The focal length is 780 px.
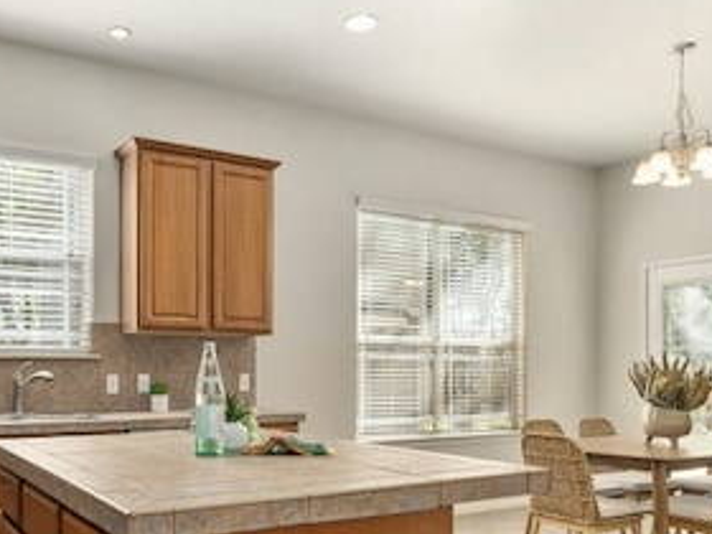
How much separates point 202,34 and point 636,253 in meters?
4.48

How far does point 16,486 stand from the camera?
2.16m

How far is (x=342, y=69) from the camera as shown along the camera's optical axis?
5.10 metres

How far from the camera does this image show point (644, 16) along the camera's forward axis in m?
4.52

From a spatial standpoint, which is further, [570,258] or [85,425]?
[570,258]

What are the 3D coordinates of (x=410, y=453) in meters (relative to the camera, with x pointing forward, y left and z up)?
(2.25, -0.15, -0.55)

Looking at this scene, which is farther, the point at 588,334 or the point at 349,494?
the point at 588,334

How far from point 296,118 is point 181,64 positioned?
3.38 ft

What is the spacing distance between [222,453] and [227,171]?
283 cm

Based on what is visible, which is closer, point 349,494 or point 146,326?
point 349,494

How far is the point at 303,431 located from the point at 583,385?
3.08 meters

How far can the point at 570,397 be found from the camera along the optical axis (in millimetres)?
7206

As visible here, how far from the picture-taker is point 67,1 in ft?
13.1

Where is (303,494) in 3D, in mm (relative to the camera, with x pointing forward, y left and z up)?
(1535, 107, -462)

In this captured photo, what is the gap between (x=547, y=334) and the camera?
23.3ft

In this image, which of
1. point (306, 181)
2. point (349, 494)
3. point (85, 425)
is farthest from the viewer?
point (306, 181)

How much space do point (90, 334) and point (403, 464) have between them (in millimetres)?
2960

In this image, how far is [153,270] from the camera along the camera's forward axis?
4.42m

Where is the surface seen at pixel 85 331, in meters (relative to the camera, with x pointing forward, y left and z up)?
(4.45, 1.61, -0.38)

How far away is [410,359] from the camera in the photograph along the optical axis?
6138mm

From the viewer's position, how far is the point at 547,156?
23.9ft

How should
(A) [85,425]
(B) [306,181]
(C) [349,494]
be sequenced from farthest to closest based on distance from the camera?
(B) [306,181] > (A) [85,425] > (C) [349,494]

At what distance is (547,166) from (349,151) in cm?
222
